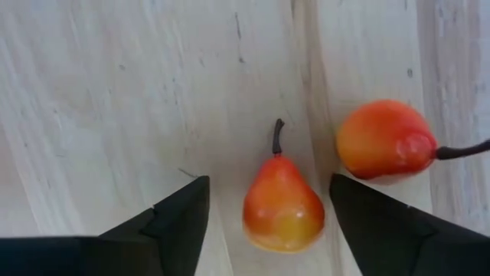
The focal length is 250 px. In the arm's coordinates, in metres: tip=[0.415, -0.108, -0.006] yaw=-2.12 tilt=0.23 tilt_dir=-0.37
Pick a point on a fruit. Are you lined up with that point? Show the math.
Fruit: at (283, 206)
Going straight down, the gripper lands at: (269, 183)
Gap right in the image ≈ 0.004 m
Gap up in the image ≈ 0.000 m
Image right, in the arm's axes = (cos(yaw), sin(yaw)) = (cos(-2.12), sin(-2.12)) = (-0.522, -0.853)
Image up, in the arm's axes = (-sin(yaw), cos(yaw)) = (0.853, -0.522)
Move = gap right * image right + gap up * image up = 0.004 * (-0.522, -0.853) + 0.000 * (0.853, -0.522) = (-0.002, -0.003) m
Goal = tip + move = (0.415, -0.108) + (-0.002, -0.003) = (0.413, -0.111) m
Length of the move = sqrt((-0.002)^2 + (-0.003)^2) = 0.004 m
Lined up (within 0.02 m)? 0.004 < 0.02, so yes
